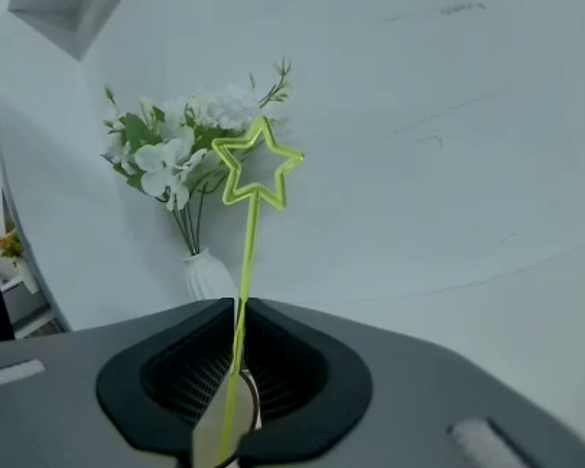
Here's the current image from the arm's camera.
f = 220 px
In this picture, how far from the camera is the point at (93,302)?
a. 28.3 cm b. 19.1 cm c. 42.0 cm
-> a
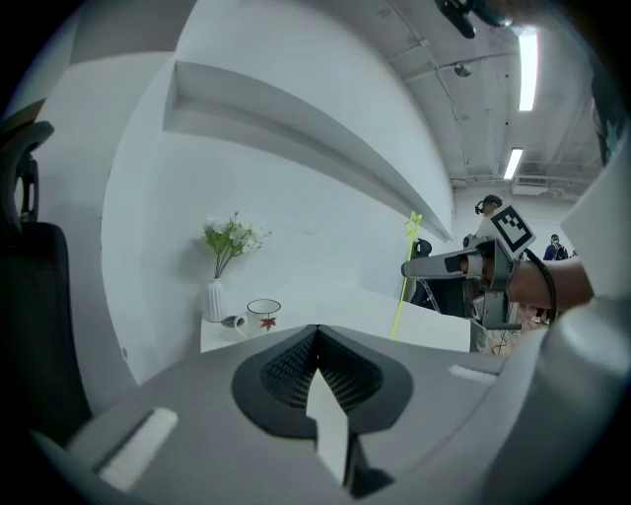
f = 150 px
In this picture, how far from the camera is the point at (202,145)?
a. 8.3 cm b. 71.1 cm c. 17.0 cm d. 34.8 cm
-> d
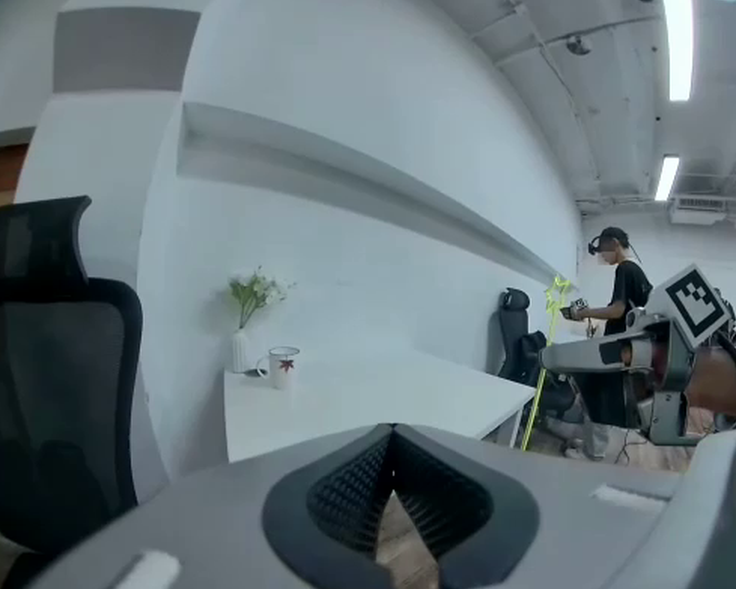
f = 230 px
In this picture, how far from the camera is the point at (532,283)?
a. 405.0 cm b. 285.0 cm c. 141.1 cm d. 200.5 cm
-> d
